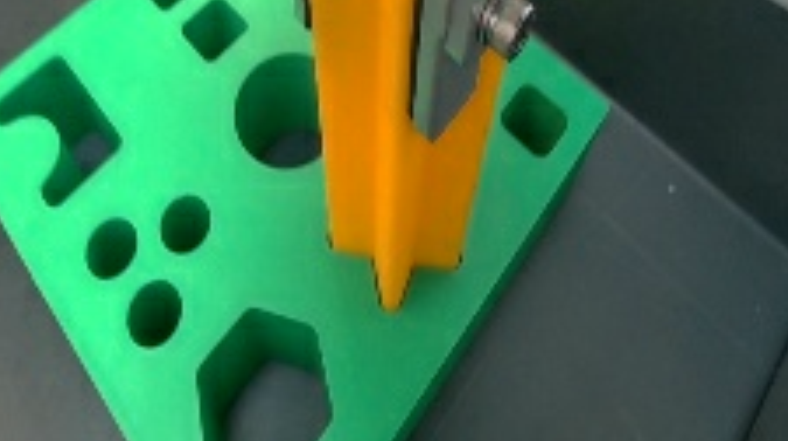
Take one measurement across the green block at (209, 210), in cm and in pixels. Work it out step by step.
Actual size: about 23.6 cm
Opposite edges: (1, 75), (447, 365)
Apparent size = sqrt((447 - 1)^2 + (365 - 75)^2) = 532 px
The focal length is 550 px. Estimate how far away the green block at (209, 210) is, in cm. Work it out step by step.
Depth = focal length * actual size / apparent size = 550 * 23.6 / 532 = 24.4 cm
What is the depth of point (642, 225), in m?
0.29
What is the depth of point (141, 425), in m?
0.20
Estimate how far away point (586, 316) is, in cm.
27.1
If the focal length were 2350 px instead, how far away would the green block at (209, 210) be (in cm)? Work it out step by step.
Depth = focal length * actual size / apparent size = 2350 * 23.6 / 532 = 104.2 cm
